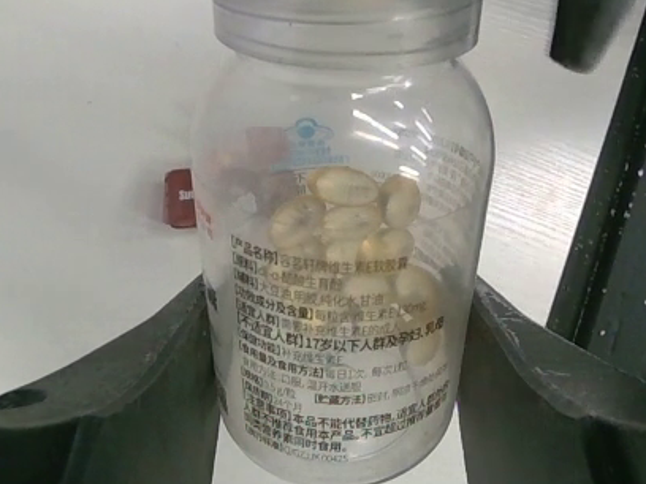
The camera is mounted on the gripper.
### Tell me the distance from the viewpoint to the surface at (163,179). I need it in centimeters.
Its depth is about 43.8 centimeters.

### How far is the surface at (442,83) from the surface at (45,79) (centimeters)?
Best guess: 43.4 centimeters.

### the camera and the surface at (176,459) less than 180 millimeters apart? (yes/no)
yes

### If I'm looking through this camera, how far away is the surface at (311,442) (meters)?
0.114 meters.

